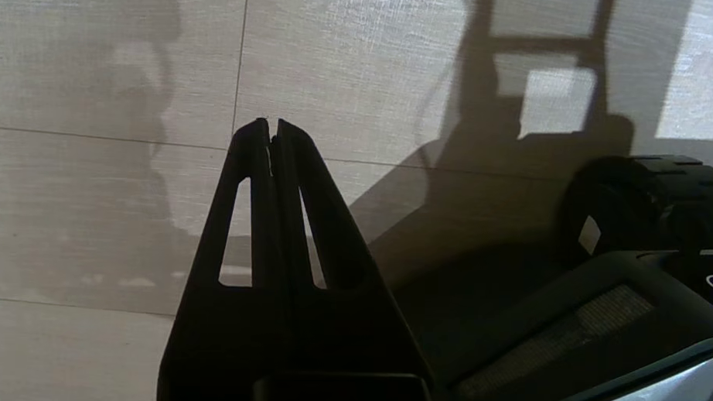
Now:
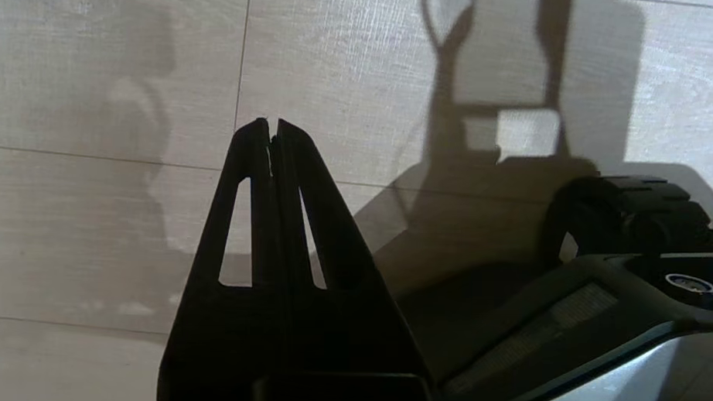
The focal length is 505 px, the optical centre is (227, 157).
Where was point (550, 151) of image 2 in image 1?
[575, 127]
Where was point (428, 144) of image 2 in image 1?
[444, 119]
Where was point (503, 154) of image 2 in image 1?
[524, 130]
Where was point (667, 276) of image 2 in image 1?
[708, 278]
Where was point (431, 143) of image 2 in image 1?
[448, 118]
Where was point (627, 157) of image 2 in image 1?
[658, 133]
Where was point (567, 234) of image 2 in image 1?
[589, 218]
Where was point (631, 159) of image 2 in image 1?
[661, 136]
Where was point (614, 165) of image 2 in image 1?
[643, 141]
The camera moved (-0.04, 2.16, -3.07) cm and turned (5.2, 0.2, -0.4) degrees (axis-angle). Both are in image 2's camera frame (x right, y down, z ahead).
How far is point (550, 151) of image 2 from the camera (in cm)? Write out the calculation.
Match in image 1: (575, 127)
Lens distortion: small
With the camera's turn undone = (575, 127) rotated by (-5.2, -0.2, 0.4) degrees = (572, 175)
Shift in y = 175 - 151 = 24 px
Pixels from centre = 175 - 157 = 18 px
Depth = (focal length · move down - pixels from centre · move ahead) / shift = (505 · 2.16 - 18 · (-3.07)) / 24 = (1090.8 - (-55.26)) / 24 = 1146.06 / 24 = 47.8 cm
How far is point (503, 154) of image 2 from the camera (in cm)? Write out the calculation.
Match in image 1: (524, 130)
Lens distortion: small
With the camera's turn undone = (524, 130) rotated by (-5.2, -0.2, 0.4) degrees = (521, 178)
Shift in y = 178 - 154 = 24 px
Pixels from centre = 178 - 157 = 21 px
Depth = (focal length · move down - pixels from centre · move ahead) / shift = (505 · 2.16 - 21 · (-3.07)) / 24 = (1090.8 - (-64.47)) / 24 = 1155.27 / 24 = 48.1 cm
